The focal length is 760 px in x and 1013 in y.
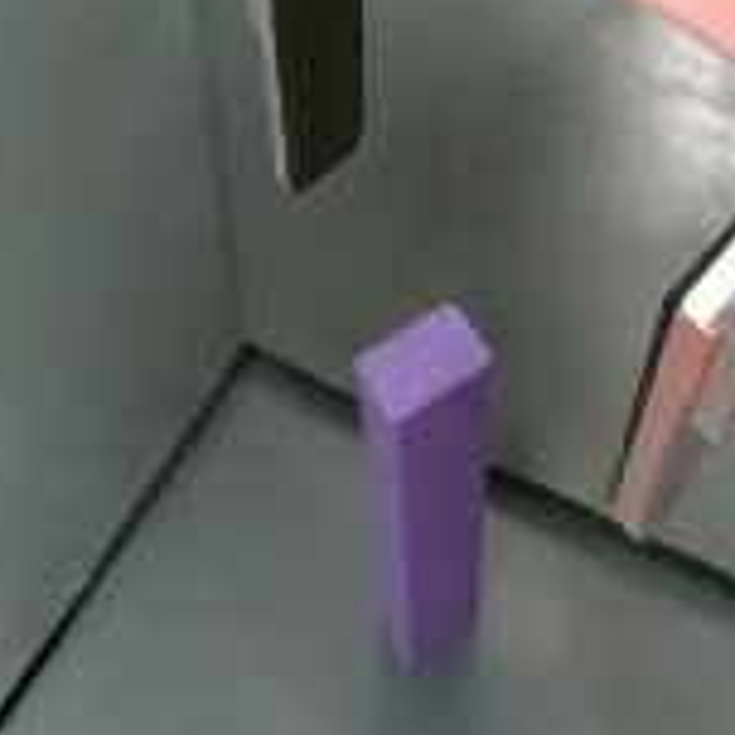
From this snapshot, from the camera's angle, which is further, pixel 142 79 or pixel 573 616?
pixel 142 79

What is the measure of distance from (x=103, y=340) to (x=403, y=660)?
0.150 meters

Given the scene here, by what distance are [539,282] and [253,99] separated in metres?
0.144

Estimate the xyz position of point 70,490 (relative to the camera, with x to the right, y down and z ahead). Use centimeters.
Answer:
(-11.1, 3.5, 28.8)

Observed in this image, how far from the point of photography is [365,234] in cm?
32.4

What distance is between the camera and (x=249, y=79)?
34.9 centimetres

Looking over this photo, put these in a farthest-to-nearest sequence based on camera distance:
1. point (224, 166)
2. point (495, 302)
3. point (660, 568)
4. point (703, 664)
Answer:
1. point (224, 166)
2. point (495, 302)
3. point (660, 568)
4. point (703, 664)

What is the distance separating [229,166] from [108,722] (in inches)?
7.30

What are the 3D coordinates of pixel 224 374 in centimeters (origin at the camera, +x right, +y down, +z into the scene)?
(-6.4, 0.3, 34.8)

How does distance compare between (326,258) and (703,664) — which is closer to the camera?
(703,664)

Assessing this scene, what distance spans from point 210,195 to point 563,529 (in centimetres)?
18.8

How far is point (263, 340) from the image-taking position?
34.1 cm

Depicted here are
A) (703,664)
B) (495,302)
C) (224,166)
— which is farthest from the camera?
(224,166)

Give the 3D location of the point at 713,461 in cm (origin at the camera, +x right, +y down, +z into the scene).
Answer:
(12.5, 2.5, 26.5)

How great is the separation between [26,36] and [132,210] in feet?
0.199

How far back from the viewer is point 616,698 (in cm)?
25.1

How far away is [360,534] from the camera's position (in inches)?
11.67

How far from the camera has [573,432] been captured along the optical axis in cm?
28.5

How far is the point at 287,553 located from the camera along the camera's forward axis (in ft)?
0.966

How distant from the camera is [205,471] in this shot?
32.0 centimetres

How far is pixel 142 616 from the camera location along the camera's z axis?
0.933ft

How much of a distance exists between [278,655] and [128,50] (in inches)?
7.89

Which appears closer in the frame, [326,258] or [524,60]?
[524,60]
